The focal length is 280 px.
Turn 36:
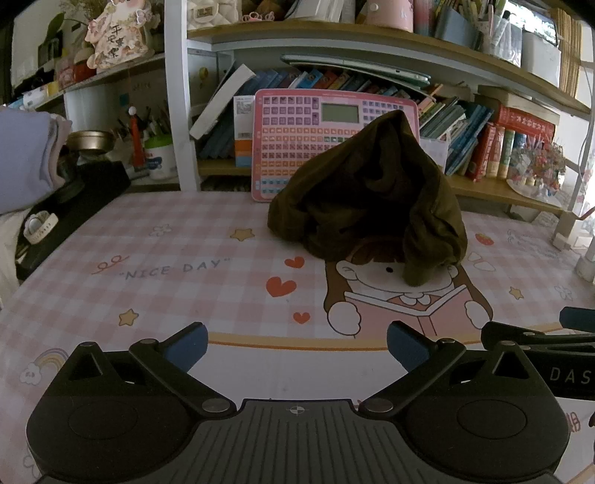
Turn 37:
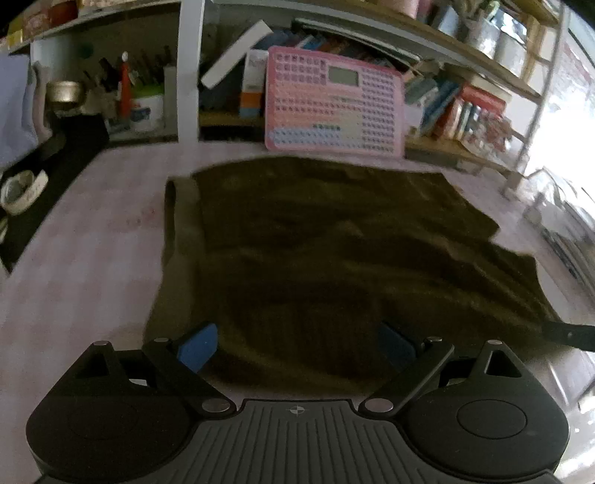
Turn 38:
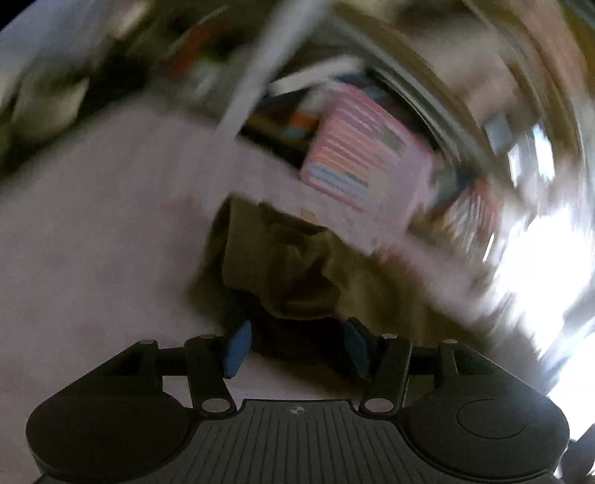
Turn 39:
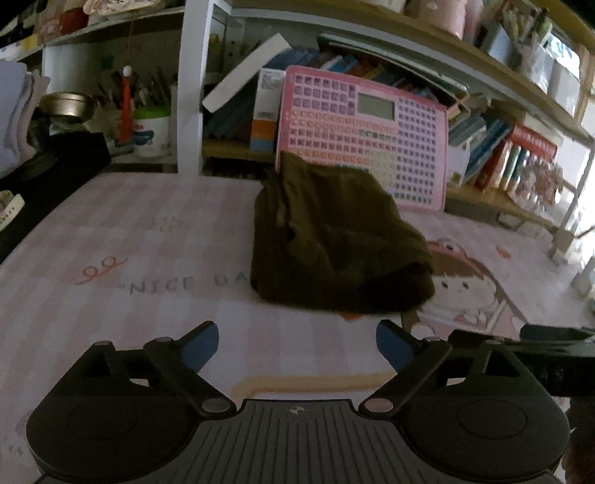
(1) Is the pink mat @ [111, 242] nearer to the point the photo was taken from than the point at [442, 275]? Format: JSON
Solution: {"result": true}
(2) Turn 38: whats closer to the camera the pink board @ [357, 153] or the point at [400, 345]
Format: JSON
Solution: {"result": "point at [400, 345]"}
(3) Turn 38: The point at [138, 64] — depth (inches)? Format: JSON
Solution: {"result_in": 13.2}
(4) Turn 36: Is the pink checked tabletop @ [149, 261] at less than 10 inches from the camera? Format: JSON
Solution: {"result": false}
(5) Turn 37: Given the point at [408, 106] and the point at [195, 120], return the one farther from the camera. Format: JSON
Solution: {"result": "point at [408, 106]"}
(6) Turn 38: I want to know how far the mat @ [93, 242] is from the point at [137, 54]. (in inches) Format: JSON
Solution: {"result_in": 15.5}
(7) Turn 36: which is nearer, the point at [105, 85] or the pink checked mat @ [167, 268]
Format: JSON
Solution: {"result": "pink checked mat @ [167, 268]"}
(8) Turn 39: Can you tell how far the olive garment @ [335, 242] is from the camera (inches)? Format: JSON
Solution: {"result_in": 9.2}
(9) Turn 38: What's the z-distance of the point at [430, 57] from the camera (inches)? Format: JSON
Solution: {"result_in": 14.9}
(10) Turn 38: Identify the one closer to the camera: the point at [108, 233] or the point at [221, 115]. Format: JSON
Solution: {"result": "point at [108, 233]"}
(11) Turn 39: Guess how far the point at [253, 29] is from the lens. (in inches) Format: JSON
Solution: {"result_in": 19.2}
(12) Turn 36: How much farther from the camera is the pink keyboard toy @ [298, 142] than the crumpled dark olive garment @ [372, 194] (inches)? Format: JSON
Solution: {"result_in": 5.4}
